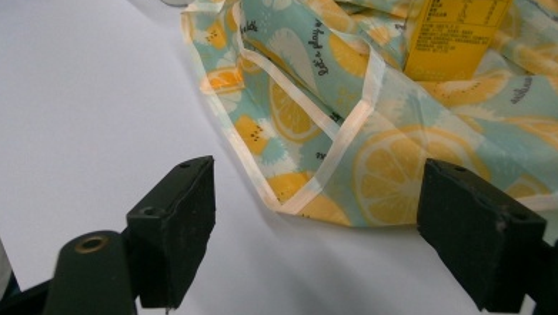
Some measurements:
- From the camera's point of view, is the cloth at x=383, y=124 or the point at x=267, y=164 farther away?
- the point at x=267, y=164
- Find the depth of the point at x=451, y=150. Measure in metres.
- ~0.113 m
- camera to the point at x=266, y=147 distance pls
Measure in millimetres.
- ~170 mm
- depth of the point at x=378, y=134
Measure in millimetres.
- ~123 mm
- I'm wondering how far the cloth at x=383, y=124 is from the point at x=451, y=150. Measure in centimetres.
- ~2.7 cm
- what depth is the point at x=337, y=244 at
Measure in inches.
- ~5.6 in
